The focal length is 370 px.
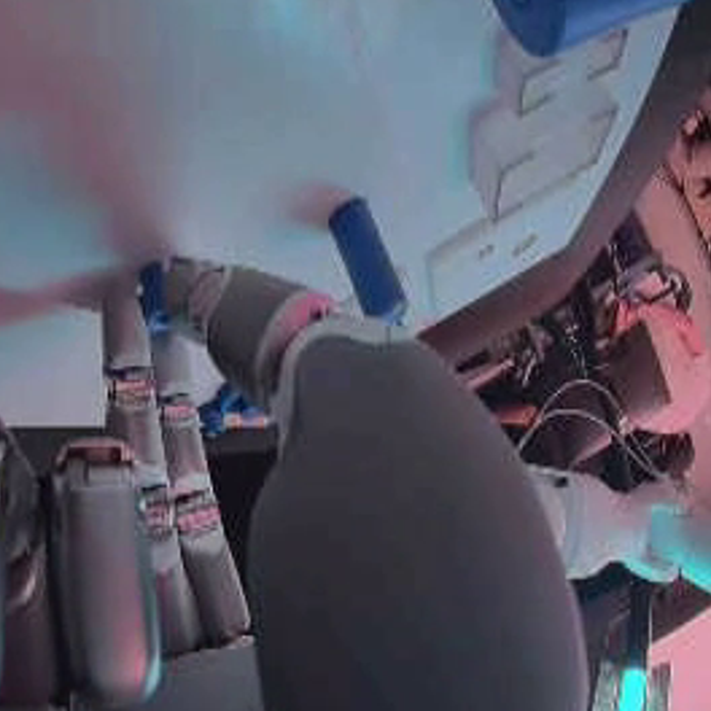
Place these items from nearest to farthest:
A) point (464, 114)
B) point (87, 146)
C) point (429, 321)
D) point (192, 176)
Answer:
point (87, 146) → point (192, 176) → point (464, 114) → point (429, 321)

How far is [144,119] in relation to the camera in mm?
71

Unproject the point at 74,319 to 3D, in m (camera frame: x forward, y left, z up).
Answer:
(0.106, 0.100, 0.015)

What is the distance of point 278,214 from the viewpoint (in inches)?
5.03

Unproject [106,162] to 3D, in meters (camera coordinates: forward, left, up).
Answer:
(0.072, 0.058, 0.041)

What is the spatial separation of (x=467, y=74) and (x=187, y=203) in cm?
9.9

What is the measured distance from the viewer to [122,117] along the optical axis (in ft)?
0.219

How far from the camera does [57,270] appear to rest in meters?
0.086

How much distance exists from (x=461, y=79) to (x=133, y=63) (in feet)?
0.336

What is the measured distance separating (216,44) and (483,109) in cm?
10.4

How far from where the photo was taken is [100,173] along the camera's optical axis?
73 millimetres

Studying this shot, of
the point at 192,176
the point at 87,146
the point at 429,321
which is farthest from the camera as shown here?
the point at 429,321

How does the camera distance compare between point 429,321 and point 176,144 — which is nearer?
point 176,144

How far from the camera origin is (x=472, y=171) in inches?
6.47

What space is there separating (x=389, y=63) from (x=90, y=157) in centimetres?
8.4

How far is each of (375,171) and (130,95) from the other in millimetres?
91

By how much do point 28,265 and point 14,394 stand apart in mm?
82

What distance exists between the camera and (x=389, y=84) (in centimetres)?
10.5

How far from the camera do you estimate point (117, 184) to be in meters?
0.079

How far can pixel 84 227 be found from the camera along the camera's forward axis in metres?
0.082

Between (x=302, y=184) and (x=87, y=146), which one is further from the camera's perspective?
(x=302, y=184)

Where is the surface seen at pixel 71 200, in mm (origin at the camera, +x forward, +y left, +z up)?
(73, 70, 36)
